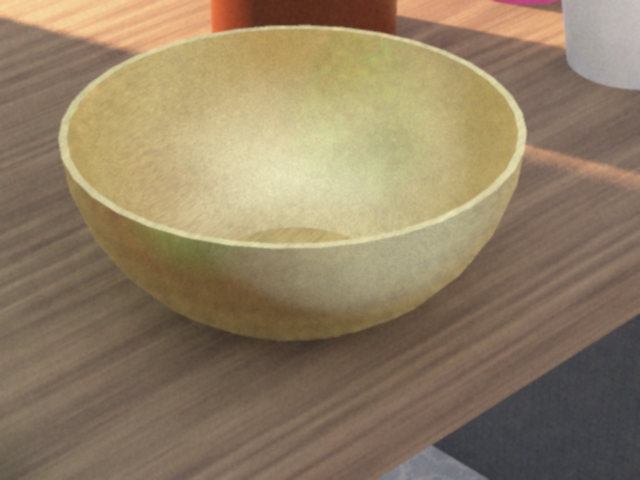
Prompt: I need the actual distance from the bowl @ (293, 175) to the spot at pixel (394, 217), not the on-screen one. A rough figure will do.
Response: Approximately 5 cm.

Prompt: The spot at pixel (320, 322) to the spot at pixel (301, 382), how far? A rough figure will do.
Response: Around 3 cm, point to point.

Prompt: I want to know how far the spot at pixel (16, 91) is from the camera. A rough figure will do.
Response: The depth is 90 cm.

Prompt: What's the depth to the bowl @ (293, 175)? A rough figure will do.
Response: It's 80 cm away.

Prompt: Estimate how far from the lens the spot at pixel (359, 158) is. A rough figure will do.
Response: I'd estimate 80 cm.

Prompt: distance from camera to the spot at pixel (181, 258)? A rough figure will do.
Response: About 66 cm from the camera.

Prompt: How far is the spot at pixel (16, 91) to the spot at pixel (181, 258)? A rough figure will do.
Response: Estimated: 27 cm.

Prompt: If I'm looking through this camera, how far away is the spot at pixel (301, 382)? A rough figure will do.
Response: Close to 70 cm.

